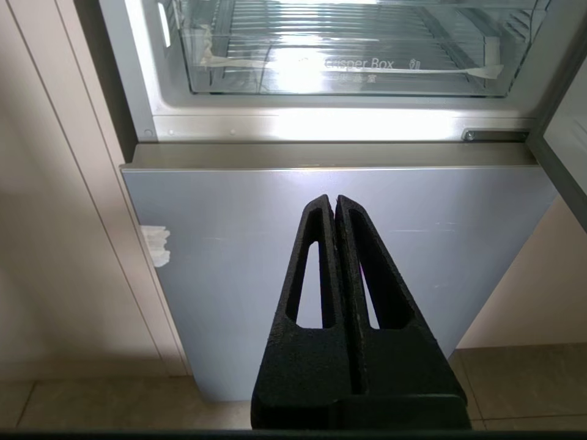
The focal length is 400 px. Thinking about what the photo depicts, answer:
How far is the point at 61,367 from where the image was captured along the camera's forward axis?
3.495 feet

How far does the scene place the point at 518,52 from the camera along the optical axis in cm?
50.7

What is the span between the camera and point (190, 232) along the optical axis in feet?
1.936

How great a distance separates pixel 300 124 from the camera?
54.0 centimetres

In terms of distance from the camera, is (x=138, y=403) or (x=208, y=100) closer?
(x=208, y=100)

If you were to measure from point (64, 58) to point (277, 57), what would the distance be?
0.265 metres

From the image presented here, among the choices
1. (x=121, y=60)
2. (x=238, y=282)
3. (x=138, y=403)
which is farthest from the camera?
(x=138, y=403)

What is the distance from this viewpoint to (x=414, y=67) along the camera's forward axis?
21.68 inches

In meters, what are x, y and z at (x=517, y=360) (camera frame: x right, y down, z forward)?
(0.716, 0.450, 1.239)

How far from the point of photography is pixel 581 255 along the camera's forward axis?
0.801 m

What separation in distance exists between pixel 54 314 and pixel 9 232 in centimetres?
26.9

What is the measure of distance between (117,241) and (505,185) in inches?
25.71

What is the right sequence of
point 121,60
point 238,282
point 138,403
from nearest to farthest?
1. point 121,60
2. point 238,282
3. point 138,403

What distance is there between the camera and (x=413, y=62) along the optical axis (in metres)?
0.551

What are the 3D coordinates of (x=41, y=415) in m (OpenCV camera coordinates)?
(-0.676, 0.526, 1.051)

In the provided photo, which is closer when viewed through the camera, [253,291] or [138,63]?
[138,63]

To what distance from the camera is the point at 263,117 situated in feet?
1.743

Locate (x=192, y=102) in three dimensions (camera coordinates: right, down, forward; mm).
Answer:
(-136, -157, 527)

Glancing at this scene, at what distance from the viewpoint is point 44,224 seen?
0.681 meters

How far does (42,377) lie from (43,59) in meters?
0.989

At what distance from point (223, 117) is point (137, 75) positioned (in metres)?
0.116

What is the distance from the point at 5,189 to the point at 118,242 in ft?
0.628

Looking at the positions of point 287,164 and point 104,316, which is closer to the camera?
point 287,164
